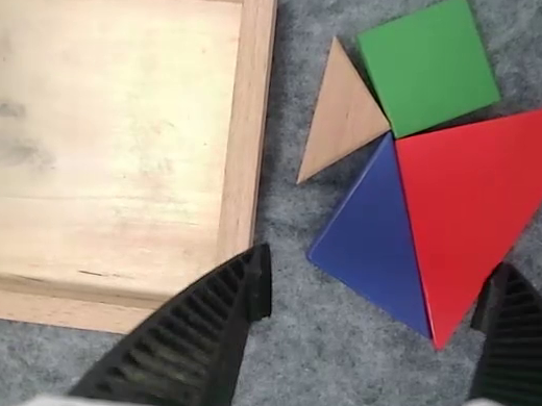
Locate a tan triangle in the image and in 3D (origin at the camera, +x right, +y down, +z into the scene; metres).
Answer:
[338, 119], at (0.022, -0.027, 0.149)

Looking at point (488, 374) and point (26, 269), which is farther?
point (26, 269)

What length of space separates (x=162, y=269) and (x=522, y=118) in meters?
0.128

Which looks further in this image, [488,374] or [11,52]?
[11,52]

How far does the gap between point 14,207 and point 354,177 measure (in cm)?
11.8

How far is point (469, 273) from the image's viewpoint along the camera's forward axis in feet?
0.475

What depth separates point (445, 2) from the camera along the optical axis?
14.1 cm

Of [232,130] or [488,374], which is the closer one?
[488,374]

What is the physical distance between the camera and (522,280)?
0.376 feet

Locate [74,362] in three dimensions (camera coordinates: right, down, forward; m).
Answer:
(-0.068, 0.056, 0.173)

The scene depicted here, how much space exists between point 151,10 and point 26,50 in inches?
1.80

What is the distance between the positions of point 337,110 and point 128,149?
0.238 feet

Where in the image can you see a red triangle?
(484, 197)

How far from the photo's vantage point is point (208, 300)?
0.110 metres

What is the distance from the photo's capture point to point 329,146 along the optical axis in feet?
0.491

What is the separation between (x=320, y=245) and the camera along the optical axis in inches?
5.86

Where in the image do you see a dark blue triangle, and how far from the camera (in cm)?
(378,238), 14.8 cm

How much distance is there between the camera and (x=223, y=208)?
155mm

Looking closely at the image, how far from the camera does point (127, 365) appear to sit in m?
0.088

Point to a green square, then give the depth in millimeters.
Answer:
[426, 64], 143 millimeters

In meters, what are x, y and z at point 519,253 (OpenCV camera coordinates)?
(0.082, 0.017, 0.151)
